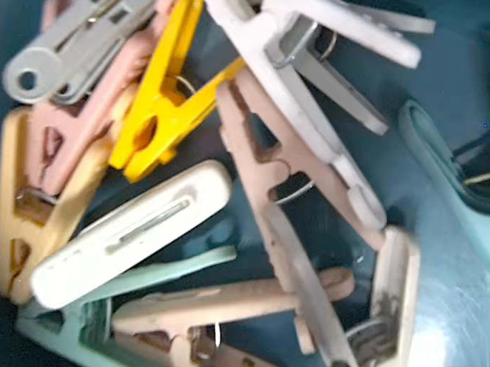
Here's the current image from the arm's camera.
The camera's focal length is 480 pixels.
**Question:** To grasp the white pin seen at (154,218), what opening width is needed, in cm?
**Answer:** 1.5 centimeters

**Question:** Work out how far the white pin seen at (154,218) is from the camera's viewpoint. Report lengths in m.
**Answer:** Its depth is about 0.133 meters.

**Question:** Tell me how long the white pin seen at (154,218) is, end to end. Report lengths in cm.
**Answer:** Roughly 6.1 centimeters at its longest.

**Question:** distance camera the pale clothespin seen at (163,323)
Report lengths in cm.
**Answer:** Approximately 14.0 centimeters.

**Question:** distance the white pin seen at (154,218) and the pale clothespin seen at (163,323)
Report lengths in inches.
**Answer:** It's about 1.2 inches.

